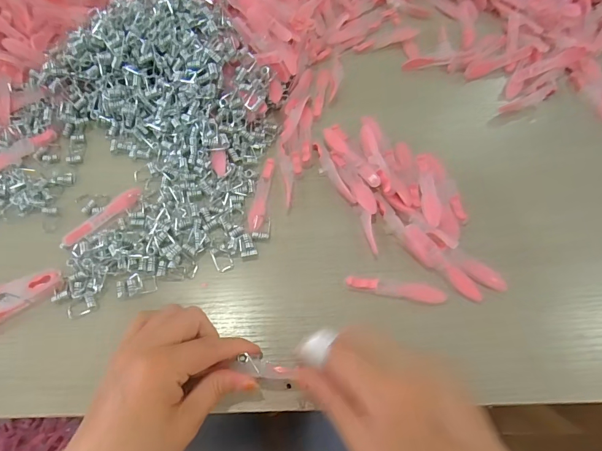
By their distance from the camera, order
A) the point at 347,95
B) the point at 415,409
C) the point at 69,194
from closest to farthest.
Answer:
1. the point at 415,409
2. the point at 69,194
3. the point at 347,95

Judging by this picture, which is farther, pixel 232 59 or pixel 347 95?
pixel 347 95

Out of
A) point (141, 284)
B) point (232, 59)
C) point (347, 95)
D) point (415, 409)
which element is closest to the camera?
point (415, 409)

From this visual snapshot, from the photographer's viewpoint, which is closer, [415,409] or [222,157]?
[415,409]

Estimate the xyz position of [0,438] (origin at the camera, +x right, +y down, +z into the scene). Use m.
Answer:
(-0.545, 0.387, 0.629)

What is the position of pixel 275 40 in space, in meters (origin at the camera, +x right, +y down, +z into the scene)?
(-0.027, -0.192, 0.390)

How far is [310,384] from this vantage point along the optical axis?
0.236 meters

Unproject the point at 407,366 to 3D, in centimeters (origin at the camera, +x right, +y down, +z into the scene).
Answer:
(5.9, 8.0, 22.0)

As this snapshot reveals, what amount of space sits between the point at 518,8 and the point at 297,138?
0.345 meters

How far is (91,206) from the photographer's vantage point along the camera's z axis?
32.2 centimetres

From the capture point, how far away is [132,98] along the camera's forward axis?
1.188ft

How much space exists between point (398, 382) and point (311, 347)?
2.07 inches

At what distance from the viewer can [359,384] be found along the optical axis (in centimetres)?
21.4

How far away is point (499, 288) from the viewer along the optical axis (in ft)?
1.052

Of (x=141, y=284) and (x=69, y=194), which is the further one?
(x=69, y=194)

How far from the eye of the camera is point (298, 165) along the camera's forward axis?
36.6cm

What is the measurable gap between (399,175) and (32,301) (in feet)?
1.101

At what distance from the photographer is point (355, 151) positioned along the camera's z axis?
369 millimetres

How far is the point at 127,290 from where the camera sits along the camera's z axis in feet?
0.961

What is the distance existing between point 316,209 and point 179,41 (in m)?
0.218

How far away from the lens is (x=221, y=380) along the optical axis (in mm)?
245

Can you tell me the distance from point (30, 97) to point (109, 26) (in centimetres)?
11.1

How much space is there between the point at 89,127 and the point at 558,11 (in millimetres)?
547
